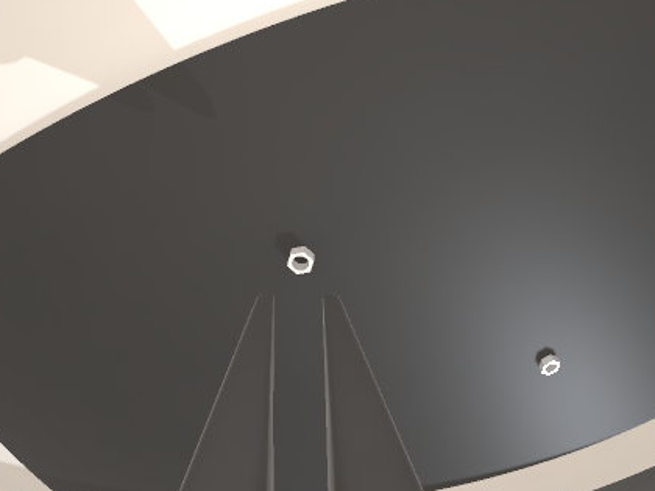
Give an estimate of the distance between the nut at (297, 265) and point (239, 236). Reply in plain English. -> ~0.026 metres
Give an estimate of the distance between point (84, 323) and point (234, 451). Reply in plain English. -> ~0.153 metres
Give an estimate of the distance between point (303, 225) and point (38, 279). Reply in plain English. -> ~0.146 metres
Give an estimate of the distance between point (164, 261) and point (300, 237). Reply in plain English. -> ~0.062 metres
How far away from the viewer does the nut at (297, 265) sit? Reply in plain English. -> Approximately 0.176 metres.
depth check: point (164, 261) vs point (234, 451), which is farther
Reply in plain English. -> It would be point (164, 261).
What depth does the camera see point (300, 237) at? Reply in plain English. -> Close to 0.172 metres.
